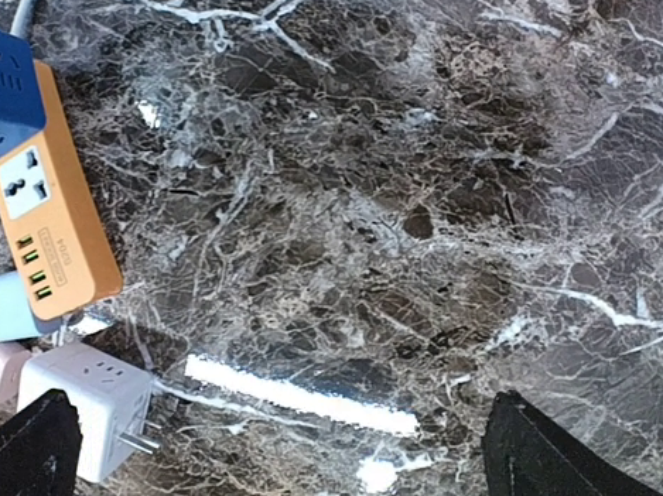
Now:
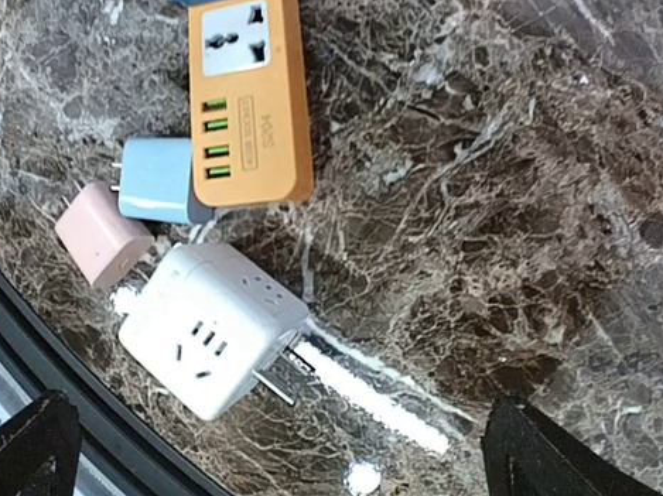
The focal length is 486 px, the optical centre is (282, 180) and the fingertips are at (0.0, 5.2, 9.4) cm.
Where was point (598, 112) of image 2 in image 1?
[333, 139]
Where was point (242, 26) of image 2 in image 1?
[25, 171]
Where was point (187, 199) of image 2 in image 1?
[32, 318]
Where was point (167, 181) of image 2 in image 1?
[15, 307]
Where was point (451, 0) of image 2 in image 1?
[183, 86]
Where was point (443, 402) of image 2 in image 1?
[284, 418]
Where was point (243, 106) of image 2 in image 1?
[43, 237]
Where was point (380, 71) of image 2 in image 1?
[143, 168]
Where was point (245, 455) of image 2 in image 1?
out of view
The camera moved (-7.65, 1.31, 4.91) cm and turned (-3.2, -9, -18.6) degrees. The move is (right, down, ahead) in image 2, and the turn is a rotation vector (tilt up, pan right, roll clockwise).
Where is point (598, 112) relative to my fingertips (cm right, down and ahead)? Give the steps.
In image 1: (333, 139)
Lens distortion: too large to triangulate
Estimated depth ≈ 19.4 cm
Right of the camera ≈ 14.9 cm
Down from the camera ≈ -3.2 cm
From the fingertips = (right, down, depth) - fingertips = (14.9, -3.2, 19.4) - (0.0, 5.2, 9.4) = (14.9, -8.4, 10.0) cm
Between the fingers? no
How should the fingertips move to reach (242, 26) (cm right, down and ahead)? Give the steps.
In image 1: (25, 171)
Lens distortion: too large to triangulate
Estimated depth ≈ 21.9 cm
Right of the camera ≈ -1.9 cm
Down from the camera ≈ -7.2 cm
From the fingertips = (right, down, depth) - fingertips = (-1.9, -7.2, 21.9) - (0.0, 5.2, 9.4) = (-1.9, -12.4, 12.5) cm
Between the fingers? no
